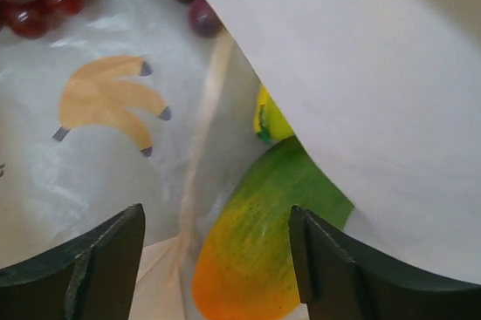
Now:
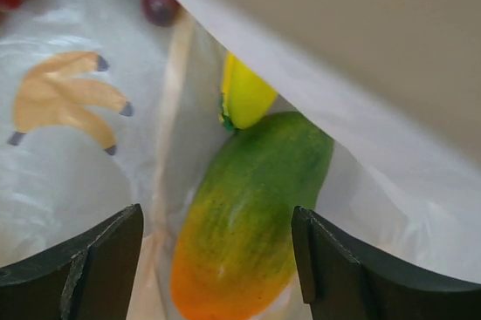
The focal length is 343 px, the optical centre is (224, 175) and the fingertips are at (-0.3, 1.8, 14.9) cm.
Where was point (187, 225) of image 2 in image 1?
[217, 228]
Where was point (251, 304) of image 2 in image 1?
[272, 312]
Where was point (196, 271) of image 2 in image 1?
[225, 273]
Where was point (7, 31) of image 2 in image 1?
[63, 35]
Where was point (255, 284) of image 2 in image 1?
[279, 294]
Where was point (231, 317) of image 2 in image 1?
out of view
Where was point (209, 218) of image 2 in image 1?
[244, 224]
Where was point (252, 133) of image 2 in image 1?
[292, 148]
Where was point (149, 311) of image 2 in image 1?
[169, 311]
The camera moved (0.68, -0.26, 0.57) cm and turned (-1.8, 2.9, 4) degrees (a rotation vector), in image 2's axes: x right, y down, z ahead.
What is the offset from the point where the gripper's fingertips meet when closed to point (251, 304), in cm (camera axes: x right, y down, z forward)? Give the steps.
Same point in image 1: (272, 312)
Lens distortion: small, but there's too little parallax to triangulate reliably
Depth ≈ 16.3 cm
Right of the camera = (x - centre x) · depth / focal length = (251 - 224) · 16.3 / 343 = 1.3 cm
Down from the camera = (y - centre y) · depth / focal length = (304 - 175) · 16.3 / 343 = 6.1 cm
Offset = (right, down, depth) - fingertips = (1.3, 6.1, 16.3) - (-0.3, 1.8, 14.9) = (1.6, 4.3, 1.4) cm
Is that point where the fingertips would close? no
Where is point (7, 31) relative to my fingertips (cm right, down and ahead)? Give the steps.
Same point in image 1: (63, 35)
Lens distortion: small
Without the rotation = (63, 35) rotated by (1.8, -2.9, -4) degrees = (29, 31)
Disparity in x = 29 - 7 = 22 px
Pixels from centre = 29 - 224 = -195 px
Depth = (focal length · move right - pixels from centre · move ahead) / disparity = (343 · 0.68 - (-195) · 0.57) / 22 = (233.24 - (-111.15)) / 22 = 344.39 / 22 = 15.7 cm
Right of the camera = (x - centre x) · depth / focal length = (7 - 224) · 15.7 / 343 = -9.9 cm
Down from the camera = (y - centre y) · depth / focal length = (31 - 175) · 15.7 / 343 = -6.6 cm
Offset = (right, down, depth) - fingertips = (-9.9, -6.6, 15.7) - (-0.3, 1.8, 14.9) = (-9.6, -8.4, 0.8) cm
Is that point where the fingertips would close? no
